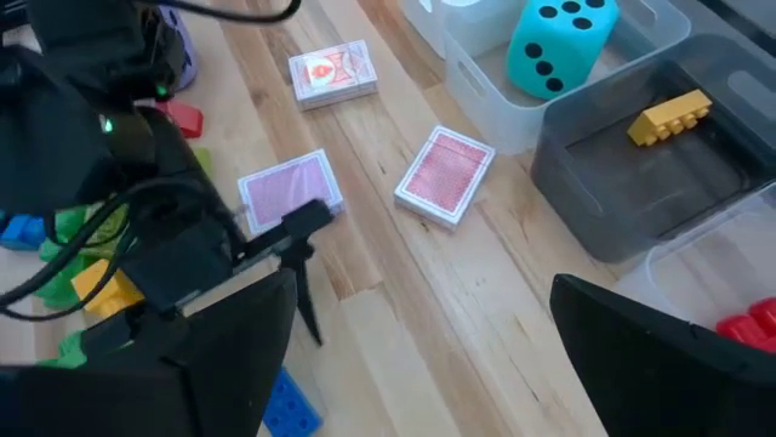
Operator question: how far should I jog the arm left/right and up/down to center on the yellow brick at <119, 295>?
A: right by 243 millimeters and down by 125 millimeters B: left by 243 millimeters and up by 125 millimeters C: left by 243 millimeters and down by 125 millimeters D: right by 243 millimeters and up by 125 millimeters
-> C
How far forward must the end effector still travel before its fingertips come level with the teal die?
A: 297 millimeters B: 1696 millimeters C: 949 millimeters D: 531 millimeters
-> A
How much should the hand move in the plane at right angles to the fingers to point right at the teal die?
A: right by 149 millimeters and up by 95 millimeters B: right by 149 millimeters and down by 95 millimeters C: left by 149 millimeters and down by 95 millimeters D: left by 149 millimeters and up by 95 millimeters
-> A
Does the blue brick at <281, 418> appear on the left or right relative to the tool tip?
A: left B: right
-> A
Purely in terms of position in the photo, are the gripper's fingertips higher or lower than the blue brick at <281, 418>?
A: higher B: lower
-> A
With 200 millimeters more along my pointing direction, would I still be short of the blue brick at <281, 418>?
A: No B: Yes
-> A
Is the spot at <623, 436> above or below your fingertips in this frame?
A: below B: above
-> A
